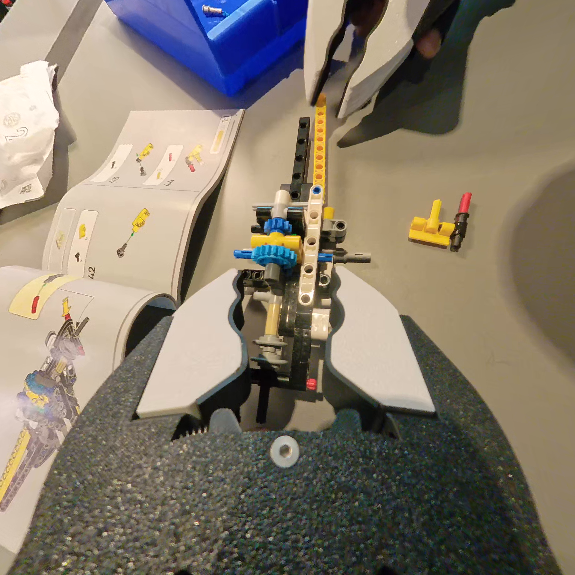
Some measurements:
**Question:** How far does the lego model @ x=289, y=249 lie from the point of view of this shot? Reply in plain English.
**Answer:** It's about 11.1 cm away.

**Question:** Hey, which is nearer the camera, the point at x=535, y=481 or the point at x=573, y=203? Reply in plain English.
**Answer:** Going with the point at x=535, y=481.

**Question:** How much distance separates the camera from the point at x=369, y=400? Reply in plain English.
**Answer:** About 6.3 cm from the camera.

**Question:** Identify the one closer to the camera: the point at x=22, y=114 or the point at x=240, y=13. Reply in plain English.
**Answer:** The point at x=240, y=13.

